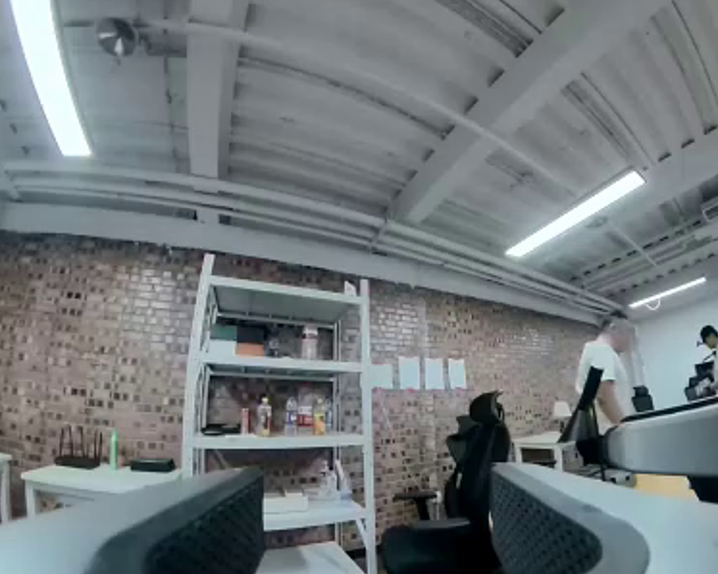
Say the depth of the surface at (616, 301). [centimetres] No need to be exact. 443 cm
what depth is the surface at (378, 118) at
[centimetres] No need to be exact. 187 cm
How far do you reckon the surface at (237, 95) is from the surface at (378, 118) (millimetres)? 912 mm
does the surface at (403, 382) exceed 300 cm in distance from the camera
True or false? False
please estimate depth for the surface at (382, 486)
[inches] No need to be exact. 77 in
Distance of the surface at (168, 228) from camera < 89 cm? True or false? False
